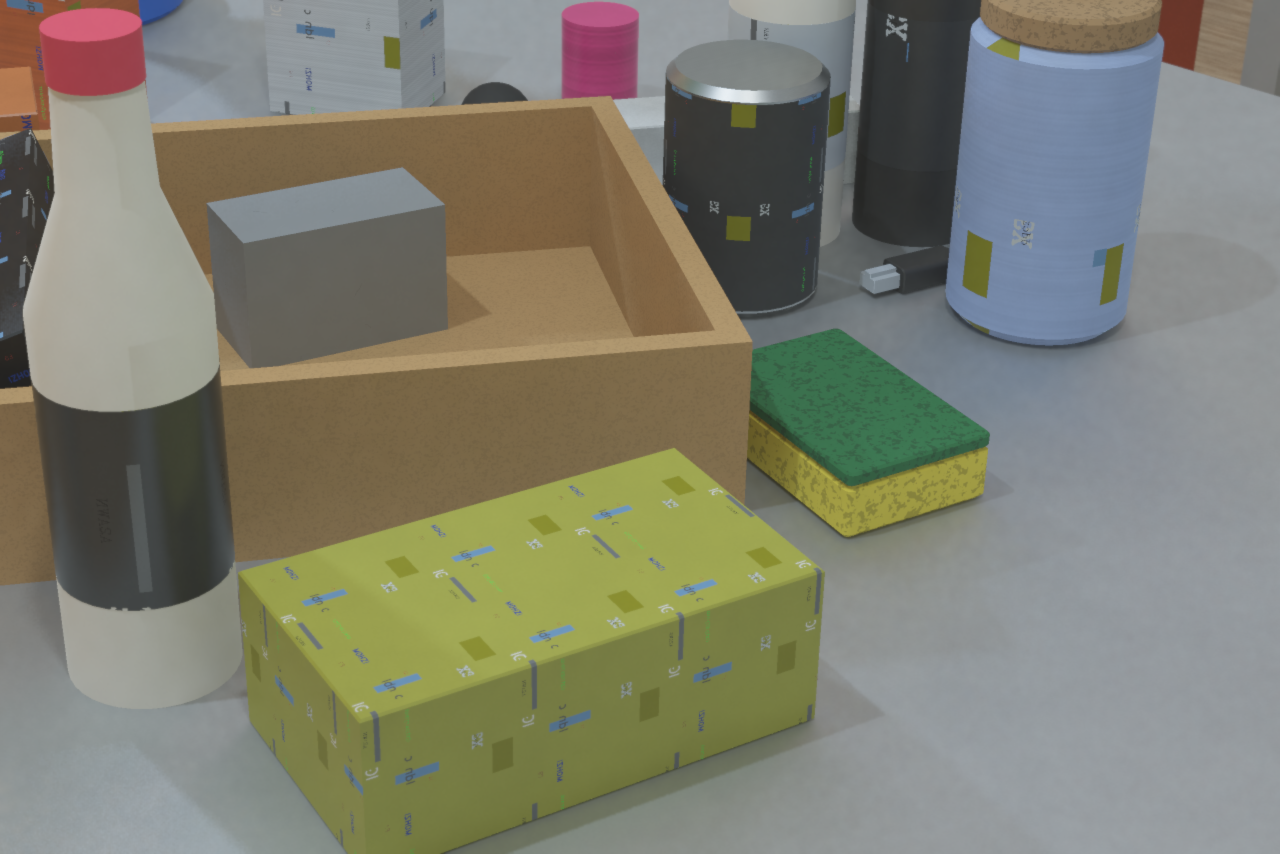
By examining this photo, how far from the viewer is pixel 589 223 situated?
108.0cm

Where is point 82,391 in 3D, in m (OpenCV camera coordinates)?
(-0.174, -0.011, 0.700)

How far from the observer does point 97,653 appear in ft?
2.46

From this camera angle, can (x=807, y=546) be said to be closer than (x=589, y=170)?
Yes

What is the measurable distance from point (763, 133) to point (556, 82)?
1.090 ft

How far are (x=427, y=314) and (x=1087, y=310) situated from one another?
0.29m

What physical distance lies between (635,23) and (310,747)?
608mm

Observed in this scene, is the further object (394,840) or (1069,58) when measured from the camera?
(1069,58)

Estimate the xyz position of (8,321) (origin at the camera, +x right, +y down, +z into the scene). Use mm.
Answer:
(-229, -38, 814)

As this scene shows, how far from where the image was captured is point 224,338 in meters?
0.99

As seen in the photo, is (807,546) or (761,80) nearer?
(807,546)

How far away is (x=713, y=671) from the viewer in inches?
28.53

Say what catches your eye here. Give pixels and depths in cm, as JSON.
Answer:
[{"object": "box", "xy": [527, 653], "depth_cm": 68.7}, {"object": "can", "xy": [750, 166], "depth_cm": 98.7}]

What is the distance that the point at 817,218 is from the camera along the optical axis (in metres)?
1.02

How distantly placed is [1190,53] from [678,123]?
1378 mm

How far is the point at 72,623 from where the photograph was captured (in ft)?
2.47

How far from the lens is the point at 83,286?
68.9cm

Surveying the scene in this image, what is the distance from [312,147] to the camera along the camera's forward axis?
1.03m
